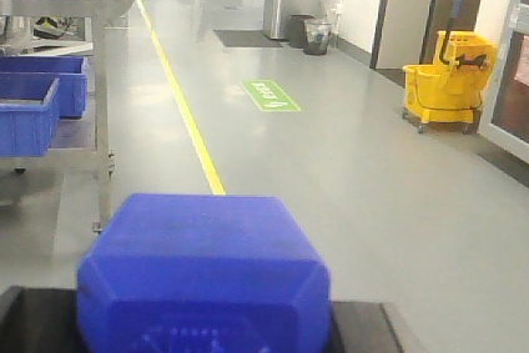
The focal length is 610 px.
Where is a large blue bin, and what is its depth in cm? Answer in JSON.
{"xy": [203, 290], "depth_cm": 9.1}
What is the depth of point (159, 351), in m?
0.090
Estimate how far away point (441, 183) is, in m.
2.920
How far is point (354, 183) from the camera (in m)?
2.907
